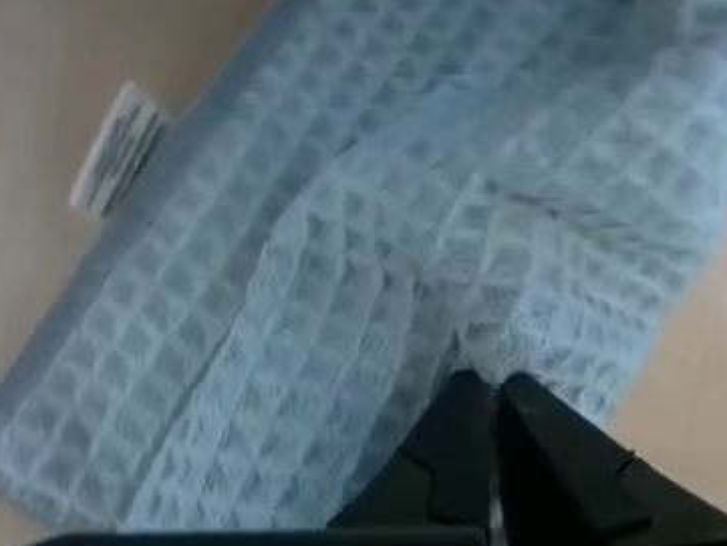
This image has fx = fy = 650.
Q1. How far away from the viewer does the spot at pixel (301,11) sit?
A1. 13.3 cm

Q2. Distance between the spot at pixel (301,11) and the spot at pixel (53,127) please
A2. 5.2 cm

Q3. For my depth test, please say which of the spot at pixel (311,208) and the spot at pixel (508,430) is the farther object.
A3. the spot at pixel (311,208)

Q4. Work out how far the spot at pixel (256,53) is from the camera's viewpoint.
A4. 13.2 cm

Q5. Camera-to-spot at pixel (448,43) range?
A5. 12.9 cm

Q6. The spot at pixel (53,127) is further than the spot at pixel (448,444) by how much?
A6. 5.3 cm

Q7. How distant is the spot at pixel (256,53) from the spot at pixel (448,43)?
A7. 3.8 cm

Q8. Taking depth into account, what's the distance between the spot at pixel (311,208) and the spot at pixel (508,430)?
A8. 5.3 cm

